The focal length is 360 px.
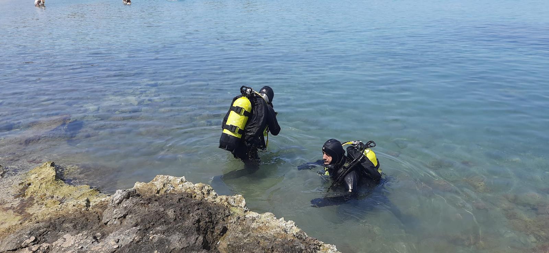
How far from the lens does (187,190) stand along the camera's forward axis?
4.40m

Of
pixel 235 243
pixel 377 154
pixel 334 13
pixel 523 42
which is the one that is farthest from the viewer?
pixel 334 13

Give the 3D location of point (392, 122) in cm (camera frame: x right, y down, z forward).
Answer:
(284, -10, 862)

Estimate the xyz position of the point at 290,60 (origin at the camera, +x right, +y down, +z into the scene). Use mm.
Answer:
(676, -2805, 15164)

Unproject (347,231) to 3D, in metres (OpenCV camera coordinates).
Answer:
(1.00, 1.44, 4.91)

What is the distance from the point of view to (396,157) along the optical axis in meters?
7.02

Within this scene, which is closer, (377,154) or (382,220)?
(382,220)

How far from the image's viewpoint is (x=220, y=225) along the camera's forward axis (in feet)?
12.3

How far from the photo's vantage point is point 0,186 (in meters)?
5.16

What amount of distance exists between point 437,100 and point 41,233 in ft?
31.6

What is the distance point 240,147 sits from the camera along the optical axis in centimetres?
604

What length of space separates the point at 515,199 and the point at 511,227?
0.80 meters

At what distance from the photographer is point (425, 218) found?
209 inches

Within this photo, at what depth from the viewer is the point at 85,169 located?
6348 millimetres

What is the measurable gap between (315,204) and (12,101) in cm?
974

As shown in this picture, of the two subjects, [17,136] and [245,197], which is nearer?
[245,197]

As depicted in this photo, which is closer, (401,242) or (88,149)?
(401,242)

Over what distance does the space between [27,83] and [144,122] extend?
668cm

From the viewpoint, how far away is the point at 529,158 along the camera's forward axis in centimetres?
684

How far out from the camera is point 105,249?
325 centimetres

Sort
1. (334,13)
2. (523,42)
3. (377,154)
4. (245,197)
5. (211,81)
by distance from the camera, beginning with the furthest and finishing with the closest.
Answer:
(334,13) > (523,42) > (211,81) > (377,154) > (245,197)

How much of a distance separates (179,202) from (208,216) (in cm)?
44

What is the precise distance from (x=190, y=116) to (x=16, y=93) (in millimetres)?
6414
